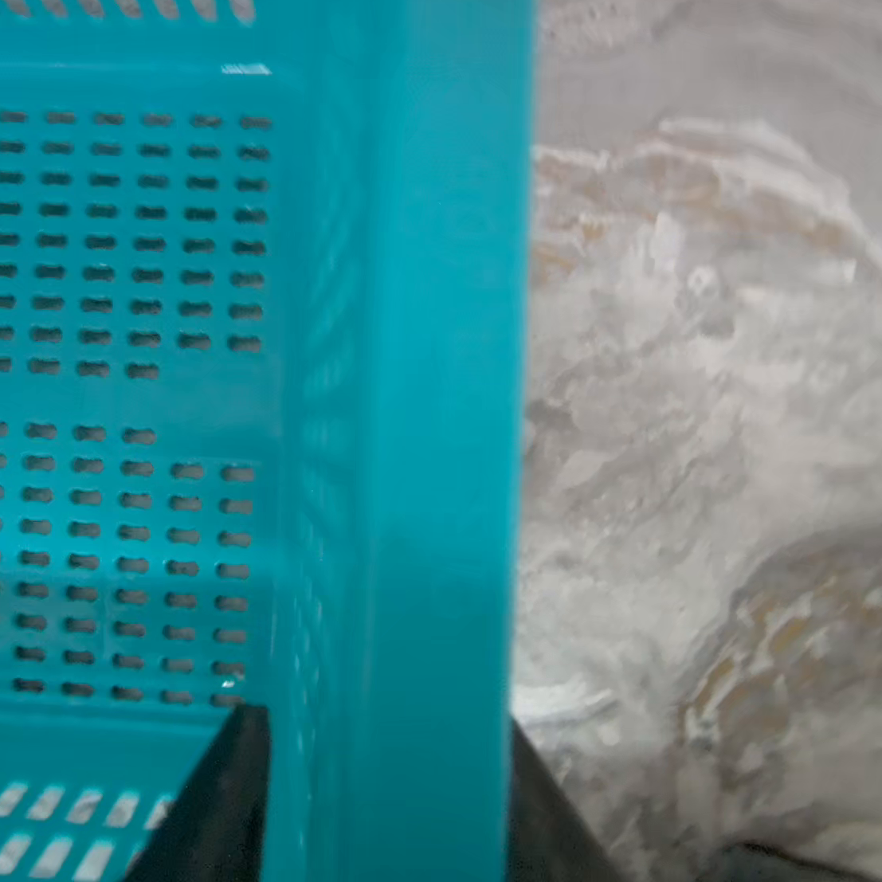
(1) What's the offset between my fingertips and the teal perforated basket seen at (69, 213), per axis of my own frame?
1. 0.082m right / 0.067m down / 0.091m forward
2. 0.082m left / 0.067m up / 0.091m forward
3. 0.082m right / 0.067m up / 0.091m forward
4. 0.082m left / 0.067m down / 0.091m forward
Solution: 2
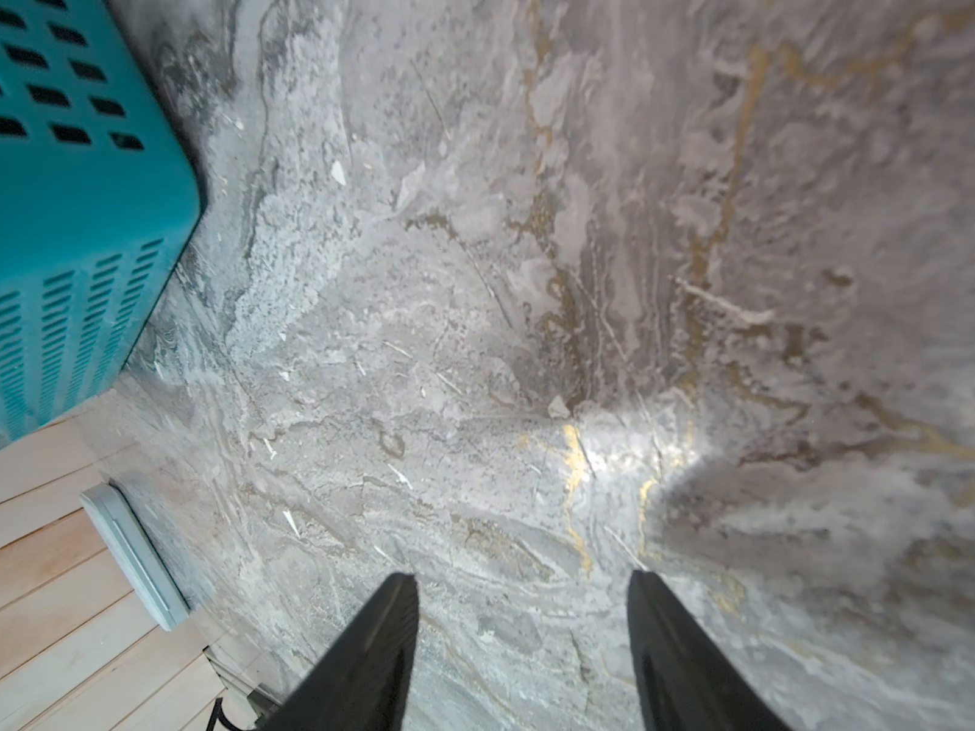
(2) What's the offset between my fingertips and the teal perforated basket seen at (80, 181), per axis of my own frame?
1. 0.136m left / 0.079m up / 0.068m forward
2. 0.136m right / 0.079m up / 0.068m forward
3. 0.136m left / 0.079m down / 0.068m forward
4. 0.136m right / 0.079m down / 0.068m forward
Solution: 1
